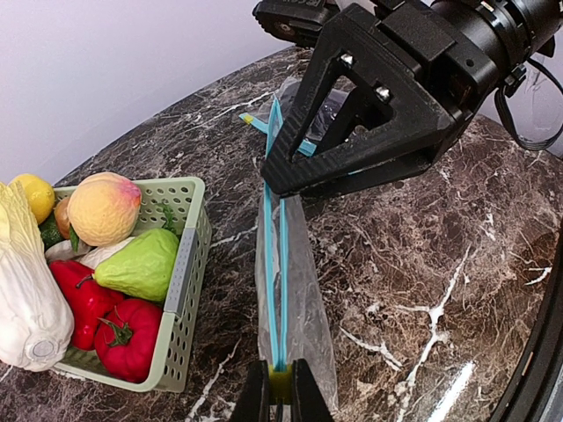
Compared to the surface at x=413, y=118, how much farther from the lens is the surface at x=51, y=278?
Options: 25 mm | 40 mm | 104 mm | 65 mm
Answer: 104 mm
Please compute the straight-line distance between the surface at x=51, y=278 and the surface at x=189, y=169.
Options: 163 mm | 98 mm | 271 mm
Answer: 271 mm
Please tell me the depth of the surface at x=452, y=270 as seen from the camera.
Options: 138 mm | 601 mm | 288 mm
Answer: 288 mm
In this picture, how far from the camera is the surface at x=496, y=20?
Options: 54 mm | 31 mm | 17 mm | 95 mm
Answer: 95 mm
